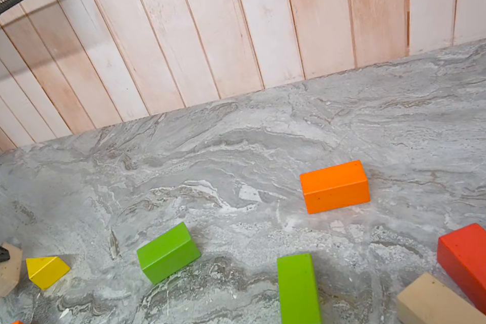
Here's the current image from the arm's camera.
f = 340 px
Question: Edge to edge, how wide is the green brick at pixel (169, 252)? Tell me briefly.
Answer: 39 mm

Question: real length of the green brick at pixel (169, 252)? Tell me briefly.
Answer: Roughly 59 mm.

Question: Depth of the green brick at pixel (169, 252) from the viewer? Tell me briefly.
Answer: 362 mm or so.

